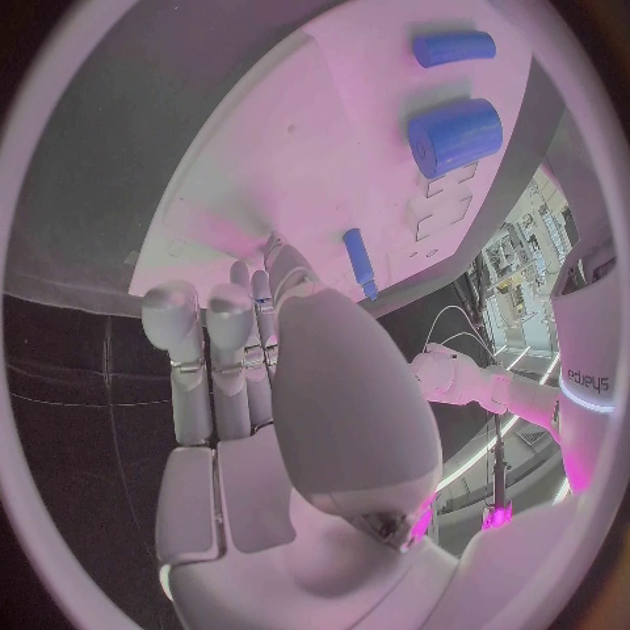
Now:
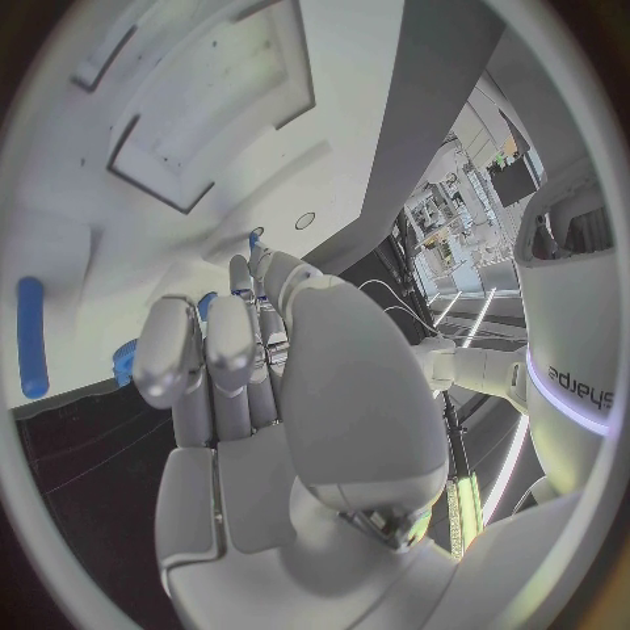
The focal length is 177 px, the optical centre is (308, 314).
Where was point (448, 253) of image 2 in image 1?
[520, 301]
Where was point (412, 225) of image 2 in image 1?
[487, 264]
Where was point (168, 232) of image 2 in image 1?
[390, 242]
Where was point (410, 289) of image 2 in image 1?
[480, 324]
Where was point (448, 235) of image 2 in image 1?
[522, 281]
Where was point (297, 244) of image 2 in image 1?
[419, 265]
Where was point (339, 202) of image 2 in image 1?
[447, 245]
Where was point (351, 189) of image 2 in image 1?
[455, 239]
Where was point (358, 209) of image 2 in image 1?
[454, 250]
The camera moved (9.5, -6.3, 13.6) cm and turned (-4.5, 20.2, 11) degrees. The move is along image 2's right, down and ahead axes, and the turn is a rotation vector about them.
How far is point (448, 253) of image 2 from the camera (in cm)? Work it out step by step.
In image 1: (520, 301)
Lens distortion: too large to triangulate
Depth ≈ 269.3 cm
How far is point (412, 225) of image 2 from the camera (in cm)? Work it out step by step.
In image 1: (487, 264)
Lens distortion: too large to triangulate
Depth ≈ 252.8 cm
